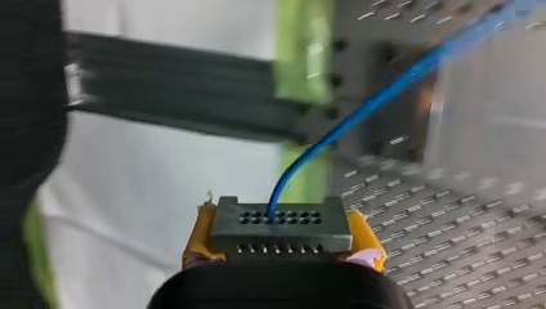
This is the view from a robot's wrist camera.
I want the one farther from the camera, the point at (125, 225) or the point at (486, 283).
Answer: the point at (125, 225)
how far away is the point at (471, 162) from the camera in this shot
Answer: 32.0 cm
Please report the distance between the lens and the point at (394, 56).
Answer: 31.7 cm
From the camera's point of view, which is nearer: the point at (193, 120) or the point at (143, 232)?
Answer: the point at (193, 120)
If you stretched a string from the point at (143, 232) straight to the point at (471, 162), how long would it be?
Answer: 38.6 cm
How far does the camera sit from the point at (244, 144)?
Answer: 39.8 cm
Based on this photo, what's the distance between the point at (394, 56) and the point at (125, 225)?
Answer: 38.8 cm
